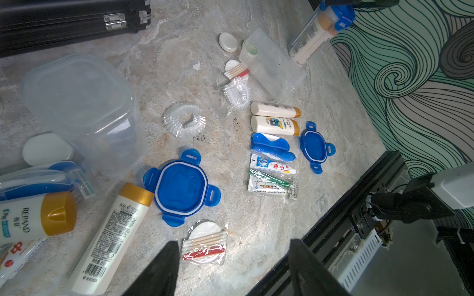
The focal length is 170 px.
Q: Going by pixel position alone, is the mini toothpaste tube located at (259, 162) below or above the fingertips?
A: above
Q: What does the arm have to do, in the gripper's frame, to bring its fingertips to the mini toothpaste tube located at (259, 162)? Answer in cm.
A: right by 5.4 cm; down by 9.0 cm; forward by 23.8 cm
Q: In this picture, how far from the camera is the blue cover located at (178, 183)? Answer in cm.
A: 27.0 cm
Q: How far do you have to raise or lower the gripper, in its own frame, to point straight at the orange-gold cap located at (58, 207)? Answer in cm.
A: down by 3.8 cm
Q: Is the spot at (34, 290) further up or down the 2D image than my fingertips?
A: down
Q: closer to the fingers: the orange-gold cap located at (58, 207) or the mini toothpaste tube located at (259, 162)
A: the orange-gold cap
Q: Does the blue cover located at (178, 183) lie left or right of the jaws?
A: left
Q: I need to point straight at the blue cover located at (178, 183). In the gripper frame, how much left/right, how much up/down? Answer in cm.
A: left by 8.9 cm; down by 7.8 cm
